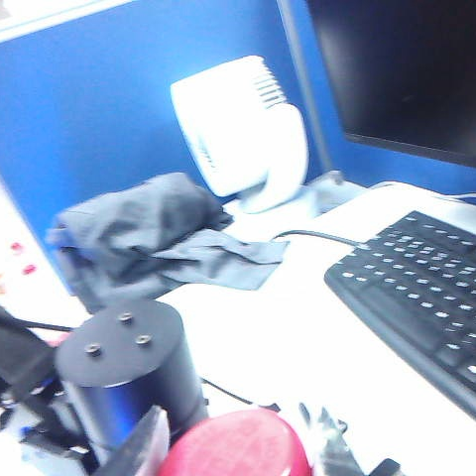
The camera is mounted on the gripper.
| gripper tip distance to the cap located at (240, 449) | 0.011 m |
